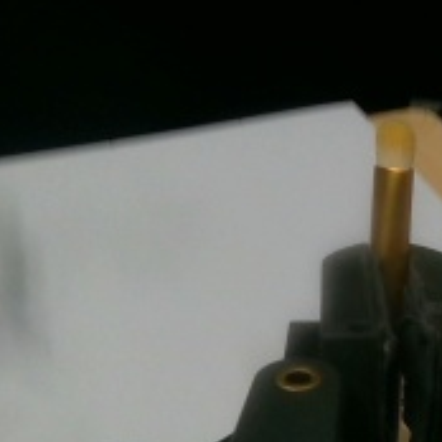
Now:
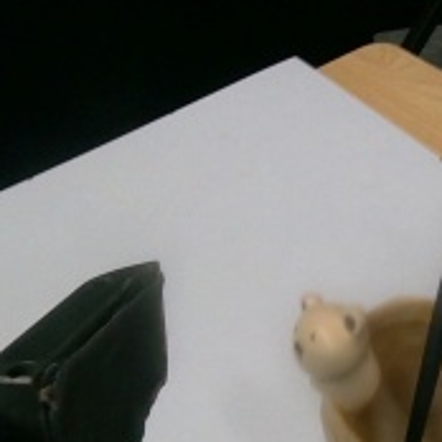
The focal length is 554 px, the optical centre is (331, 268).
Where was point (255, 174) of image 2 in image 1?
[302, 189]
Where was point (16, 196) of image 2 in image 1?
[98, 157]
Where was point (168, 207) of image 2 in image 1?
[226, 197]
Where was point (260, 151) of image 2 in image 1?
[309, 172]
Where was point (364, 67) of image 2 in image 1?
[406, 128]
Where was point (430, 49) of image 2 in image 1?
out of view
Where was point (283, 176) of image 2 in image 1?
[324, 197]
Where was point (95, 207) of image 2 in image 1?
[164, 182]
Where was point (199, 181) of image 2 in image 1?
[254, 184]
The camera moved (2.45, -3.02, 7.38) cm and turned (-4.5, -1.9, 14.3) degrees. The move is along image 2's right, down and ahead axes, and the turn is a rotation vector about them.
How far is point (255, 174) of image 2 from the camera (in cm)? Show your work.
In image 1: (302, 189)
Lens distortion: small
With the camera's turn undone = (302, 189) rotated by (4.5, 1.9, -14.3) degrees = (296, 152)
Disparity in x = 296 − 255 = 41 px
Pixels from centre = 296 − 331 = -35 px
Depth = (focal length × move right − pixels from centre × move ahead) ÷ disparity = (554 × 2.45 − (-35) × 7.38) ÷ 41 = (1357.3 − (-258.3)) ÷ 41 = 1615.6 ÷ 41 = 39.4 cm
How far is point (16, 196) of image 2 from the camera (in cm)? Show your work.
In image 1: (98, 157)
Lens distortion: small
With the camera's turn undone = (98, 157) rotated by (4.5, 1.9, -14.3) degrees = (90, 173)
Disparity in x = 90 − 16 = 74 px
Pixels from centre = 90 − 331 = -241 px
Depth = (focal length × move right − pixels from centre × move ahead) ÷ disparity = (554 × 2.45 − (-241) × 7.38) ÷ 74 = (1357.3 − (-1778.58)) ÷ 74 = 3135.88 ÷ 74 = 42.4 cm
